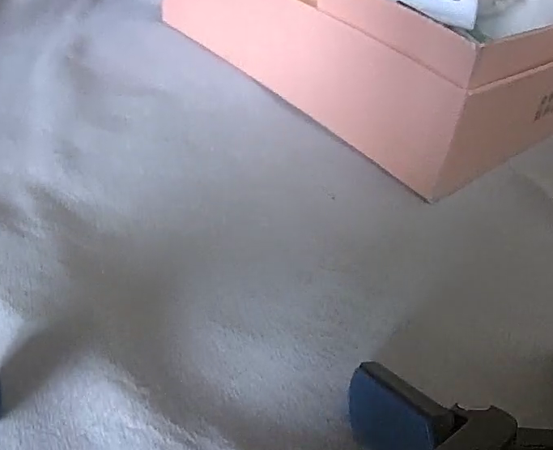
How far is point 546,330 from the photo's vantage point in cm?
19.0

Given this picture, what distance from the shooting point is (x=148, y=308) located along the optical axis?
0.176 m

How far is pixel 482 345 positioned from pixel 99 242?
12.8 centimetres

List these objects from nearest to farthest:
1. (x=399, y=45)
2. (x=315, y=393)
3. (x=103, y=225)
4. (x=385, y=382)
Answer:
(x=385, y=382) < (x=315, y=393) < (x=103, y=225) < (x=399, y=45)

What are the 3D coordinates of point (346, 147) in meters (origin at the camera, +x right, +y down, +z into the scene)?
(0.031, -0.033, 0.262)

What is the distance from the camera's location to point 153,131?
0.248m

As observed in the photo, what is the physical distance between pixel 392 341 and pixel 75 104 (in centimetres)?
16.9

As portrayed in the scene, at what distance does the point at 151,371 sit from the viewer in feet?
0.521

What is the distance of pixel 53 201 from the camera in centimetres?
20.3

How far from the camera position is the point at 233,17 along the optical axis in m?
0.289

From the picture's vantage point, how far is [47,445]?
136 millimetres

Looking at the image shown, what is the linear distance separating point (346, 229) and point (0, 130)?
0.148 meters

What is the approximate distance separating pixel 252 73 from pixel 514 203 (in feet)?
0.456

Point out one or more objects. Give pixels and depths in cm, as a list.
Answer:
- pink open box [382,73]: 23.2 cm

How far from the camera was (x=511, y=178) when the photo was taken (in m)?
0.258

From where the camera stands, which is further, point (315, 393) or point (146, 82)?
point (146, 82)

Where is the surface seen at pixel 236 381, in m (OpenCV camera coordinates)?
(-0.010, 0.042, 0.161)

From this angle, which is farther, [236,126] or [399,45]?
[236,126]
